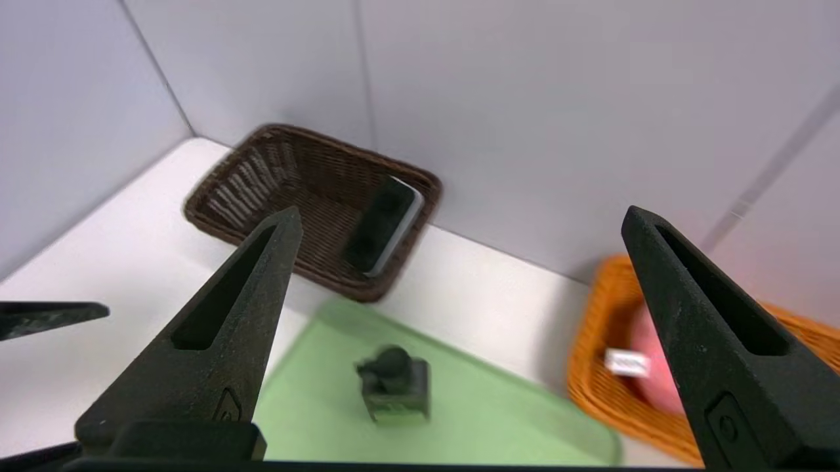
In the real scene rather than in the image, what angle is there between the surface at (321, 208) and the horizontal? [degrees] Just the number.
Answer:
1
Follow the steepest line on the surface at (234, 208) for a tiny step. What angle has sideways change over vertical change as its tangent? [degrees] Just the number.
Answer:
12
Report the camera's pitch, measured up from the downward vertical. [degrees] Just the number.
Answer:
38
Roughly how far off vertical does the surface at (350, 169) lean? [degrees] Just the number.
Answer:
7
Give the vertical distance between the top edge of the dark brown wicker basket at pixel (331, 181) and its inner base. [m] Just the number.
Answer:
0.101
